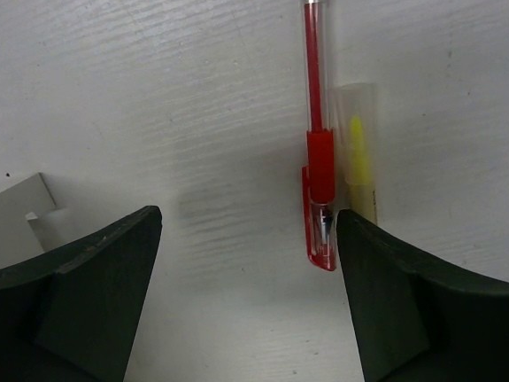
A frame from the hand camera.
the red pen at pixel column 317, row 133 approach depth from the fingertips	0.016 m
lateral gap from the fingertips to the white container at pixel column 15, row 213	0.102 m left
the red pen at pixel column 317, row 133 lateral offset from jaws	0.028 m right
